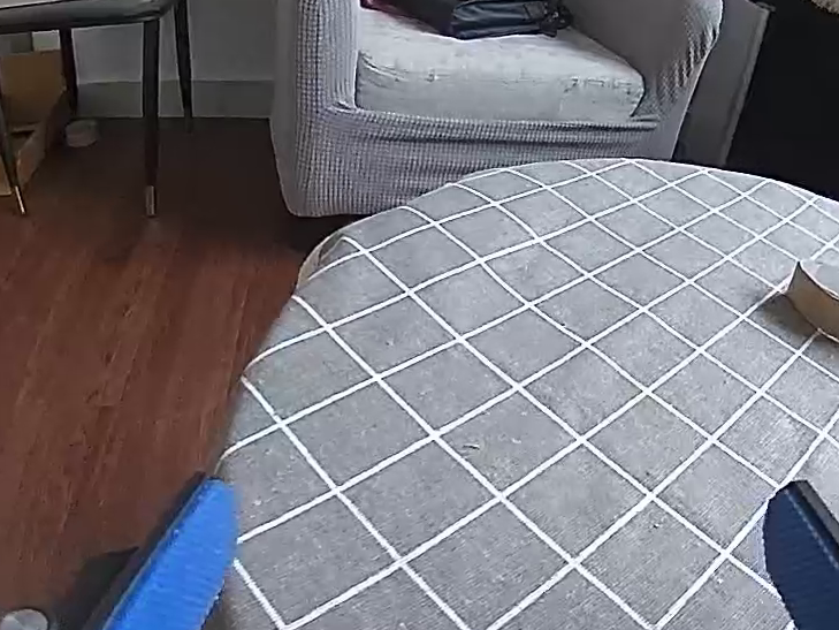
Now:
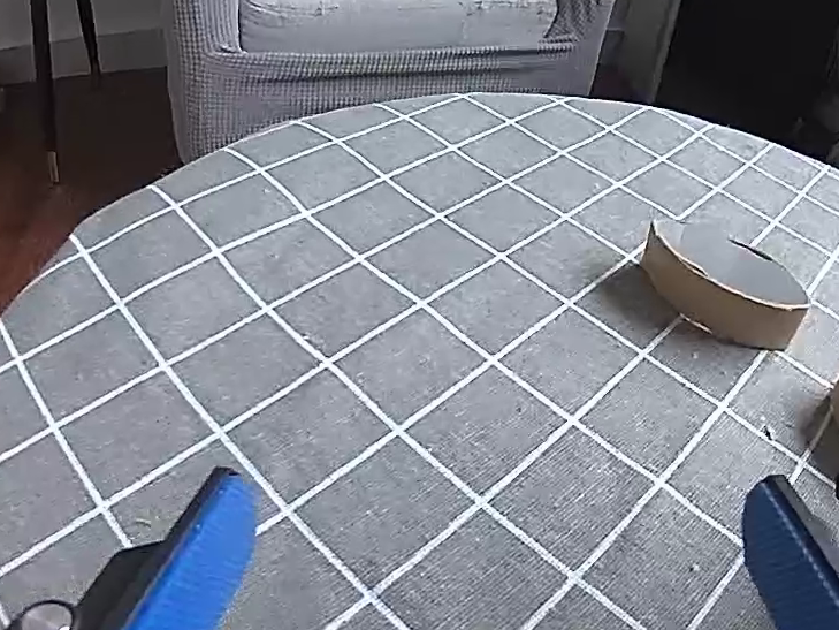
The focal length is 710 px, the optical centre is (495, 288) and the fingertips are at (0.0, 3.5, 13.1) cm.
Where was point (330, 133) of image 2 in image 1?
[538, 181]
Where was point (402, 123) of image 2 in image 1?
[591, 179]
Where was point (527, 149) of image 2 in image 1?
[688, 205]
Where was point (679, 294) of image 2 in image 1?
[818, 314]
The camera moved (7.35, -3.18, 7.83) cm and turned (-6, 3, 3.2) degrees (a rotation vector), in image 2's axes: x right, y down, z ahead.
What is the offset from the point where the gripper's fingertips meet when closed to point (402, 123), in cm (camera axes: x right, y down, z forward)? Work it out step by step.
In image 1: (591, 179)
Lens distortion: small
Corrected for the turn = (591, 179) rotated by (6, -3, -3.2) degrees = (547, 98)
Parallax in x = 547 − 402 = 145 px
Pixels from centre = 547 − 495 = 52 px
Depth = (focal length × move right − pixels from centre × move ahead) / parallax = (710 × 7.35 − 52 × 7.83) / 145 = (5218.5 − 407.16) / 145 = 4811.34 / 145 = 33.2 cm
Right of the camera ≈ -4.5 cm
Down from the camera ≈ -7.9 cm
Offset = (right, down, depth) − fingertips = (-4.5, -7.9, 33.2) − (0.0, 3.5, 13.1) = (-4.5, -11.4, 20.1) cm
Would the fingertips close on that exact spot? no
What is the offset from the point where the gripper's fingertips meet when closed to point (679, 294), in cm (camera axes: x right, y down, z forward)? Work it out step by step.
In image 1: (818, 314)
Lens distortion: too large to triangulate
Depth by eye ≈ 24.8 cm
Right of the camera ≈ 6.6 cm
Down from the camera ≈ 0.2 cm
Offset = (right, down, depth) − fingertips = (6.6, 0.2, 24.8) − (0.0, 3.5, 13.1) = (6.6, -3.3, 11.7) cm
Would the fingertips close on that exact spot? no
